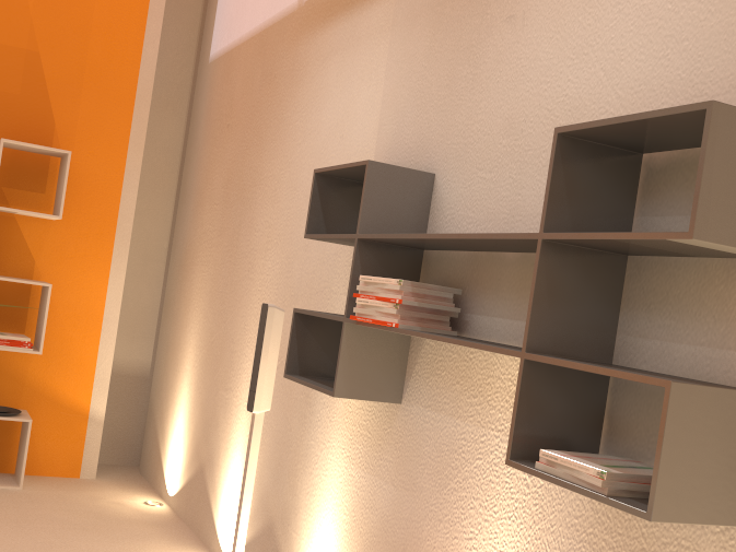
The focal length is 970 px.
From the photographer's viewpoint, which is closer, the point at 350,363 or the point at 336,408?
the point at 350,363

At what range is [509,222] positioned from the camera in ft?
9.35

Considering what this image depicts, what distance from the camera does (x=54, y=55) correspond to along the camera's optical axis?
5.93 m

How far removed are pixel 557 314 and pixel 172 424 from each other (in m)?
4.10

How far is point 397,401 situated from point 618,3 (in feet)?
4.76

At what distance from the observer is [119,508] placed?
5.48 meters

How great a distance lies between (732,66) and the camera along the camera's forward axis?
2147mm

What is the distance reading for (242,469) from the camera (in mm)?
4645

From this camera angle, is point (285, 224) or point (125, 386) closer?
point (285, 224)

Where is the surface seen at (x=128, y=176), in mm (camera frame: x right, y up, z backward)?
(-1530, 635, -6152)

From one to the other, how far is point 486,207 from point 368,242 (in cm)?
44

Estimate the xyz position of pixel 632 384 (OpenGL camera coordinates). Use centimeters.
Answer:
(61, -25, -228)

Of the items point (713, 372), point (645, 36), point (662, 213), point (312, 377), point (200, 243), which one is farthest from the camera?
point (200, 243)

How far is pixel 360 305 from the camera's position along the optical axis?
10.1 ft

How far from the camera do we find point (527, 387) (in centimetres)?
225

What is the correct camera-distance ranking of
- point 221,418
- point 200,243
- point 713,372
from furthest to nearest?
point 200,243
point 221,418
point 713,372

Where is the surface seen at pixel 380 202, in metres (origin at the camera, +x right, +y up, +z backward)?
(0.04, 0.24, -3.22)

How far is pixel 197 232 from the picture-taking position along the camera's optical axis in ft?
19.8

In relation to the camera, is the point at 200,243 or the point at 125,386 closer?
the point at 200,243

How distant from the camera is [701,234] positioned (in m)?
1.83

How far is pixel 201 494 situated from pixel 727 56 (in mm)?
3831

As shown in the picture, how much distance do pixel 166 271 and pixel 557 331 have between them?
4.87 m

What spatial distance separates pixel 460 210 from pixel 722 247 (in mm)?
1297
